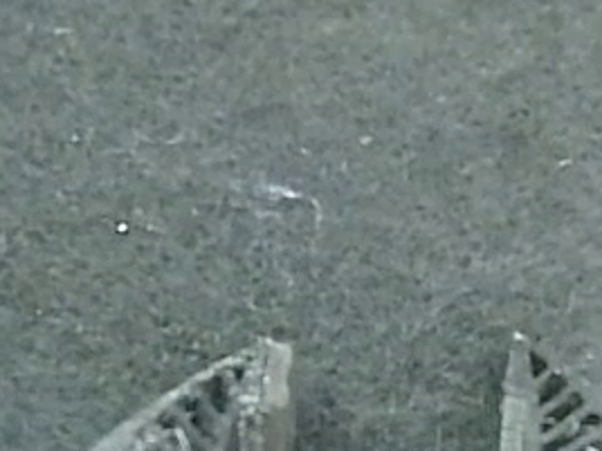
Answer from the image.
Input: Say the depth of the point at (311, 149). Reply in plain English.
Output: The distance between the lens and the point at (311, 149) is 13.2cm.
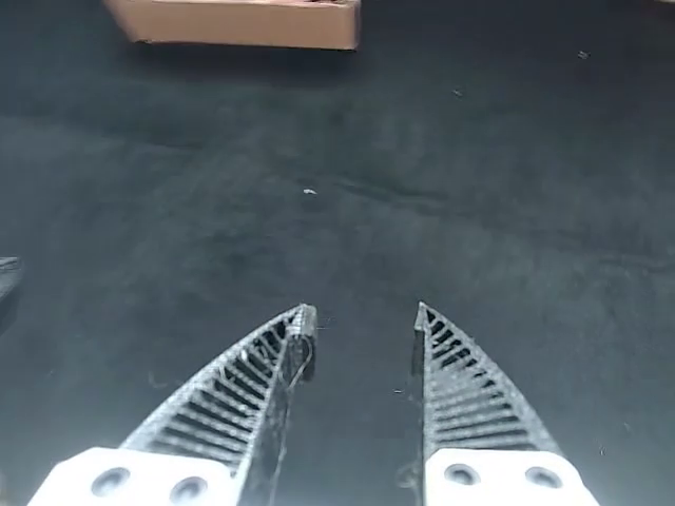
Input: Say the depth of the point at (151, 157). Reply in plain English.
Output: The distance between the lens and the point at (151, 157) is 31.8cm.
